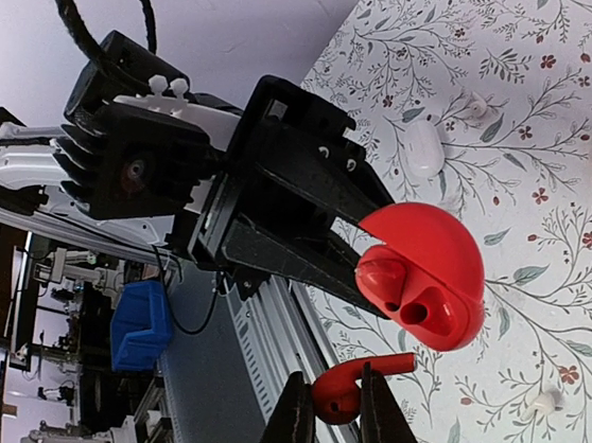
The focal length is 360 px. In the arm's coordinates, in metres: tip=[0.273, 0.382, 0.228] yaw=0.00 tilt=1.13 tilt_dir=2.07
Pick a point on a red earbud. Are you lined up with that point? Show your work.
Red earbud: at (336, 394)
Where the gripper would land if lowered vertically: (336, 386)
Error right in the picture ≈ 0.007 m
Error up in the picture ≈ -0.002 m
Picture right, in the arm's axes = (cos(yaw), sin(yaw)) = (cos(0.00), sin(0.00)) = (1.000, 0.000)
Picture up, in the arm's axes = (-sin(yaw), cos(yaw)) = (0.000, 1.000)
Move = error right · picture right + error up · picture up = 0.007 · (1.000, 0.000) + (-0.002) · (0.000, 1.000) = (0.007, -0.002) m
New position = tip + move = (0.273, 0.382) + (0.007, -0.002) = (0.280, 0.380) m
Length of the move = √(0.007² + (-0.002)²) = 0.007 m
Lined up (within 0.02 m)? 0.007 < 0.02, so yes
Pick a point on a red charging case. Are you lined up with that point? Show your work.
Red charging case: at (429, 240)
Where the gripper would land if lowered vertically: (336, 386)
Error right in the picture ≈ 0.029 m
Error up in the picture ≈ 0.038 m
Picture right, in the arm's axes = (cos(yaw), sin(yaw)) = (cos(0.00), sin(0.00)) = (1.000, 0.000)
Picture up, in the arm's axes = (-sin(yaw), cos(yaw)) = (0.000, 1.000)
Move = error right · picture right + error up · picture up = 0.029 · (1.000, 0.000) + 0.038 · (0.000, 1.000) = (0.029, 0.038) m
New position = tip + move = (0.273, 0.382) + (0.029, 0.038) = (0.302, 0.420) m
Length of the move = √(0.029² + 0.038²) = 0.048 m
Lined up (within 0.02 m)? 0.048 ≥ 0.02, so no
